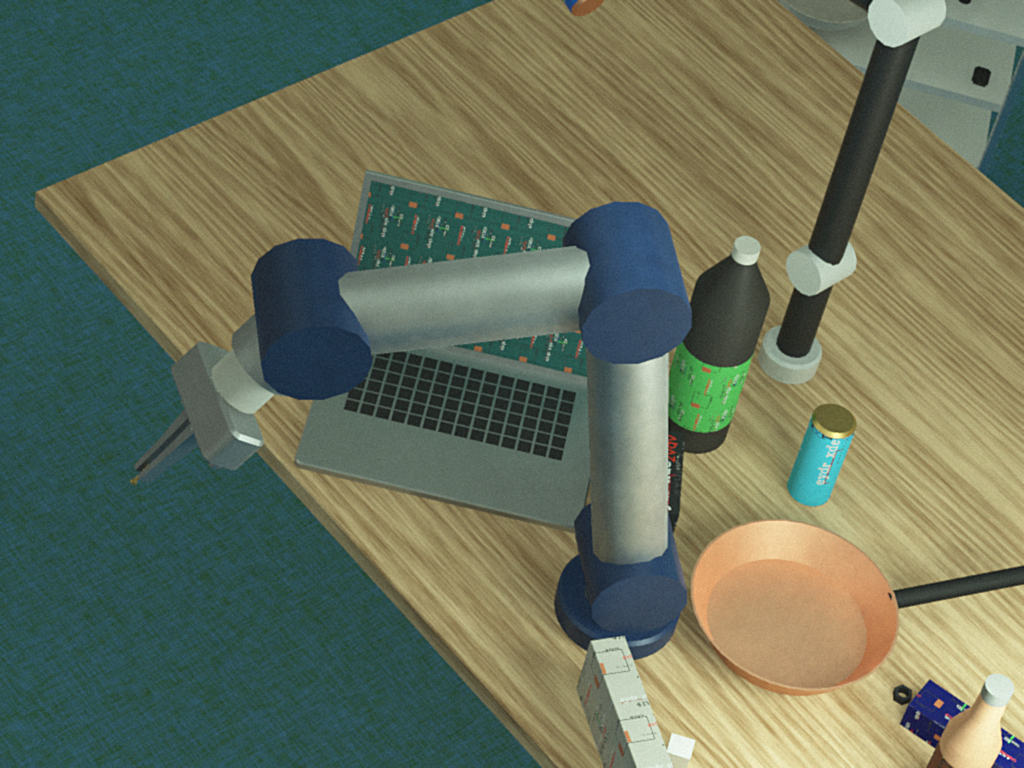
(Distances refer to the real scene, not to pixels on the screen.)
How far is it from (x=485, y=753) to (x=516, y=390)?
2.501 ft

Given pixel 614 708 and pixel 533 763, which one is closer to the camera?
pixel 614 708

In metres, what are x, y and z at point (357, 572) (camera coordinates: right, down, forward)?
(-0.230, 0.281, 3.794)

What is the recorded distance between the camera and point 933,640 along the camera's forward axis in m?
2.914

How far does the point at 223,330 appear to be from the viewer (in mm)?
3066

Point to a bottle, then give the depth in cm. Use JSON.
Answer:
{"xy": [717, 348], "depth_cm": 291.2}

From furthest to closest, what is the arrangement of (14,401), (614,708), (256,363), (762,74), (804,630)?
(14,401) → (762,74) → (804,630) → (614,708) → (256,363)

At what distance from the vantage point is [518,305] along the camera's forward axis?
2423 mm

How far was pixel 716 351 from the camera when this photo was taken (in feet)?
9.566

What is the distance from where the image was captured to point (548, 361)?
10.080 ft

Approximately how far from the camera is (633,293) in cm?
238.4

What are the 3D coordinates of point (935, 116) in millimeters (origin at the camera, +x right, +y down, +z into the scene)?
(739, -467, 4446)

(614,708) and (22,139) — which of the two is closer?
(614,708)

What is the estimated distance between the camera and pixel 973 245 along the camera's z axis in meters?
3.369

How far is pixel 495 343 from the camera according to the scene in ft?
10.070

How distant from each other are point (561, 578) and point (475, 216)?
449 millimetres

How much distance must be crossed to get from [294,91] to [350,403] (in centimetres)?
55.8

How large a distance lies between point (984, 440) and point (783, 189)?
46.8cm
